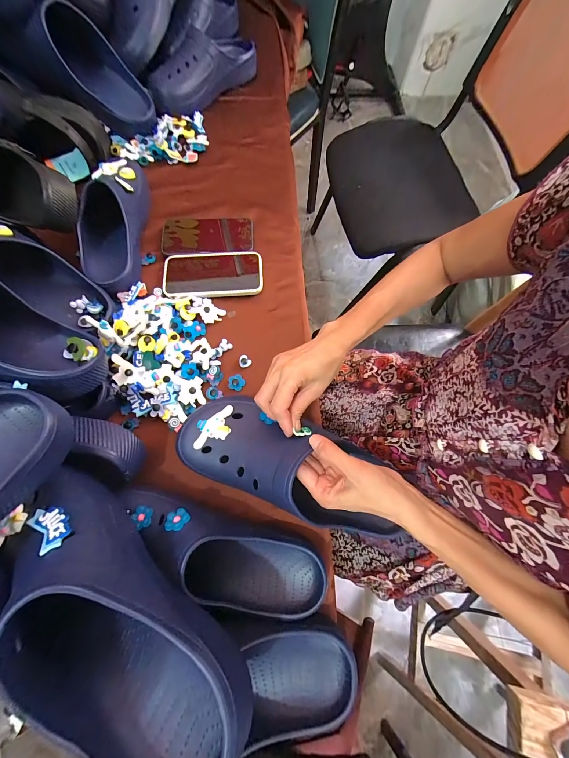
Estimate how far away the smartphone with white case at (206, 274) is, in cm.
46.6
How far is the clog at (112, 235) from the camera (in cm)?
45.1
